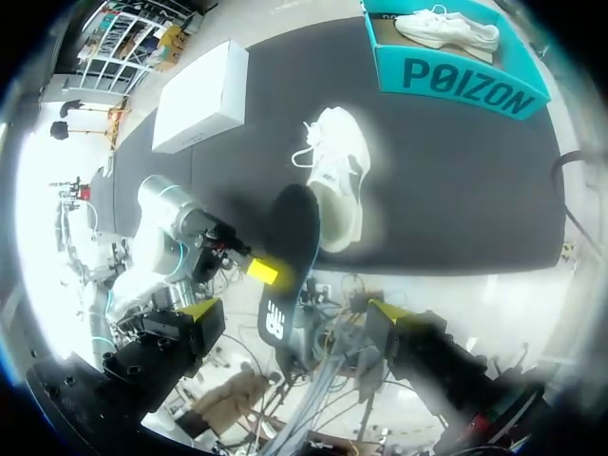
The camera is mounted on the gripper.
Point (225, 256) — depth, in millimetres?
Depth: 298 mm.
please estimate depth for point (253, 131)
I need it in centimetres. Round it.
48 cm or so.
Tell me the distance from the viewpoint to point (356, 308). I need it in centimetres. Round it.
I'd estimate 108 cm.
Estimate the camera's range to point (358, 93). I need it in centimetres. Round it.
36 cm.
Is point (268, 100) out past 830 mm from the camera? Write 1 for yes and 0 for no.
0
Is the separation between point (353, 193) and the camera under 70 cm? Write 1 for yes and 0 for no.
1
